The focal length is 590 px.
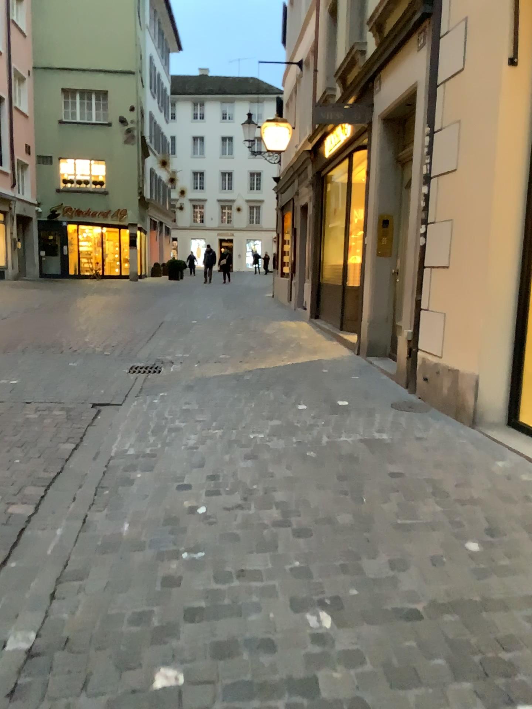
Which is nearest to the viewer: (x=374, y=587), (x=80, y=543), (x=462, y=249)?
(x=374, y=587)

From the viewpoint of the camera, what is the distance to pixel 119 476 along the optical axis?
3.34 m

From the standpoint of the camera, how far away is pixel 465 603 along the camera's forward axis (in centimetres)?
214

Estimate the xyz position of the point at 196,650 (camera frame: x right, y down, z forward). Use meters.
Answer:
(-0.22, 0.97, 1.87)

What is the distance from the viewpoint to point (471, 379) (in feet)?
14.3

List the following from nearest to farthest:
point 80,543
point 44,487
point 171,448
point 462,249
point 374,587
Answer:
point 374,587 < point 80,543 < point 44,487 < point 171,448 < point 462,249

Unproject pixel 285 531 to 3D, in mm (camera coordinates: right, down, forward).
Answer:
(95, 854, 2701)

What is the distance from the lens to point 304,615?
6.80ft

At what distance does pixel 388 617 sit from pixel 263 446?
1.94m

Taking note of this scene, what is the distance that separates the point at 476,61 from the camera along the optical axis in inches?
169

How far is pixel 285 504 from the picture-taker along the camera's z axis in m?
3.00

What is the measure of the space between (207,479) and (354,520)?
0.92 meters

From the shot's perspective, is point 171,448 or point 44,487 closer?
point 44,487

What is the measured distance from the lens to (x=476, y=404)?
433cm

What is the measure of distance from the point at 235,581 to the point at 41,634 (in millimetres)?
712

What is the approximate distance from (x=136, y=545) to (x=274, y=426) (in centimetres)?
193

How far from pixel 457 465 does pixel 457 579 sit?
1314 mm

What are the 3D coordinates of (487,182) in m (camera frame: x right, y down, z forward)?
(1.53, -1.13, 4.03)

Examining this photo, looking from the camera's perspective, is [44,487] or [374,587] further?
[44,487]

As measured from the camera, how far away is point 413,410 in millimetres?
4844

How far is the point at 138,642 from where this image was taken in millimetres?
1908

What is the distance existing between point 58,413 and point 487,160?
3.65 m
